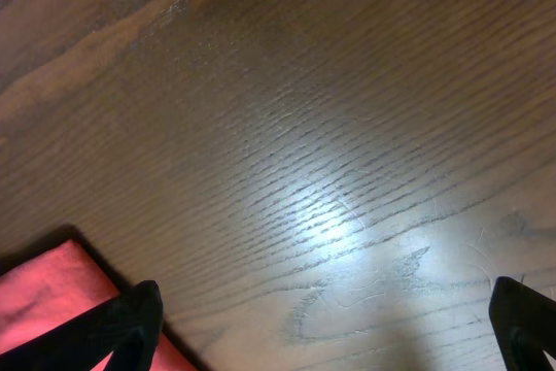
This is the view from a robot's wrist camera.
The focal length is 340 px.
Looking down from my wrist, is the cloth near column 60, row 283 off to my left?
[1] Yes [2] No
[1] Yes
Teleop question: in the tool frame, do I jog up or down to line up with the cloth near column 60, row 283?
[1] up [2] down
[2] down
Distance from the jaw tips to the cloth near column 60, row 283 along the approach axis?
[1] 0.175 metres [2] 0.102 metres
[2] 0.102 metres
